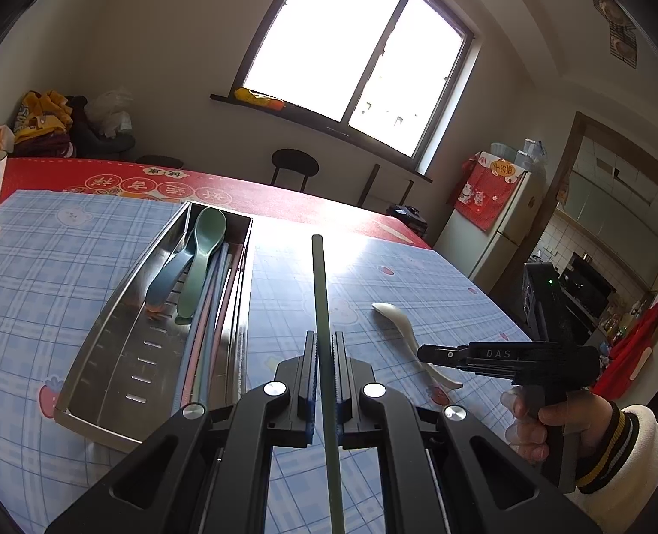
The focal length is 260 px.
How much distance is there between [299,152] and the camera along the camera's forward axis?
4.063ft

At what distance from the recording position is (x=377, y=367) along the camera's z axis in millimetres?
237

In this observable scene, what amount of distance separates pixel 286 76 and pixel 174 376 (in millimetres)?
1499

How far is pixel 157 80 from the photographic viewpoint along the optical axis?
0.766 m

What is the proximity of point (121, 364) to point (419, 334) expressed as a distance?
1.042 ft

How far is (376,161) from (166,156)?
120.5 centimetres

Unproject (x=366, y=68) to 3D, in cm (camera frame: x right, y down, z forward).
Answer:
(23.4, -121.6, 127.6)

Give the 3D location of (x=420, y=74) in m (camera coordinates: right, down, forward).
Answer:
(0.657, -1.375, 1.435)

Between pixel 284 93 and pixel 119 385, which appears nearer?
pixel 119 385

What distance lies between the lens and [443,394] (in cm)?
23.3

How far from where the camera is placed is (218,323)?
201 mm

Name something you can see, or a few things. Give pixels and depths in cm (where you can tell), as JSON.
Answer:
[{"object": "fridge", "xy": [464, 244], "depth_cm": 179.3}, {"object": "green spoon", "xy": [202, 260], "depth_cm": 22.5}, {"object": "stool", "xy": [294, 163], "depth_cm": 125.1}, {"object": "blue spoon", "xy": [166, 277], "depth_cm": 18.7}, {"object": "dark green chopstick", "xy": [320, 293], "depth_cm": 11.3}, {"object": "red band", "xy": [153, 184]}]

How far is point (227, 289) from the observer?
9.44 inches

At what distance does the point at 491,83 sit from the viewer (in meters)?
1.476

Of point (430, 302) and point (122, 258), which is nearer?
point (122, 258)

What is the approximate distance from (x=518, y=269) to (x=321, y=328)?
253.7cm

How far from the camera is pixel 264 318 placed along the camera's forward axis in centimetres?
23.6

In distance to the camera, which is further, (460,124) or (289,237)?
(460,124)
